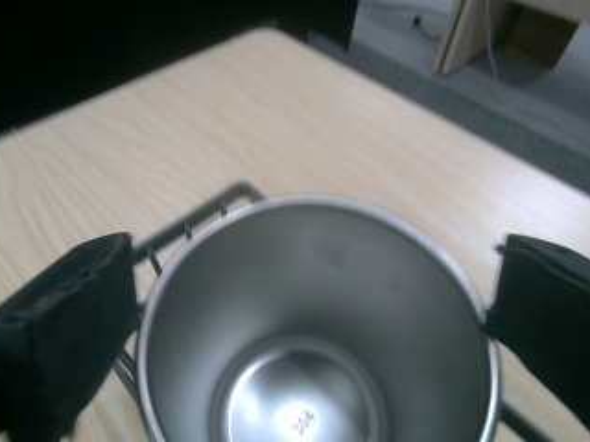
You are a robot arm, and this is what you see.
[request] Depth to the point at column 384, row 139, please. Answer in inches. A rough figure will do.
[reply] 15 inches
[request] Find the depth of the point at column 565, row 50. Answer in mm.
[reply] 1620 millimetres
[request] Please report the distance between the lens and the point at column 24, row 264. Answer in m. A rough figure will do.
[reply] 0.27 metres
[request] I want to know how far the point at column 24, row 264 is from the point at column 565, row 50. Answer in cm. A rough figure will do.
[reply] 197 centimetres
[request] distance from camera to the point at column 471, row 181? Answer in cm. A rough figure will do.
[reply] 34 centimetres
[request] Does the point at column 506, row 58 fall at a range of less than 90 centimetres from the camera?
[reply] nope
